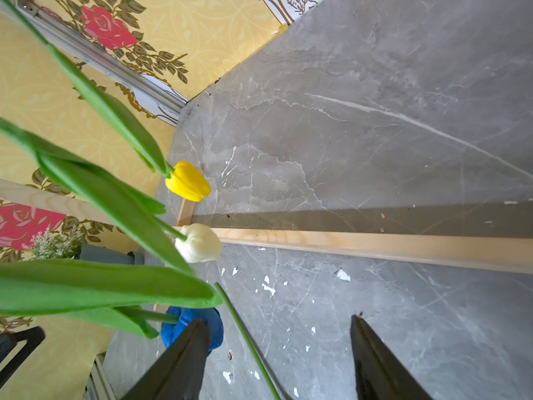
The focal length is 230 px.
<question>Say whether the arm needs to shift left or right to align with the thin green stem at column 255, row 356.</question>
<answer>left</answer>
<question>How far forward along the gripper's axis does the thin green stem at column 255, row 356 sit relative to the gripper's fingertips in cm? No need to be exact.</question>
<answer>9</answer>
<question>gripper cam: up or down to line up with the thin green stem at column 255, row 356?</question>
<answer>down</answer>
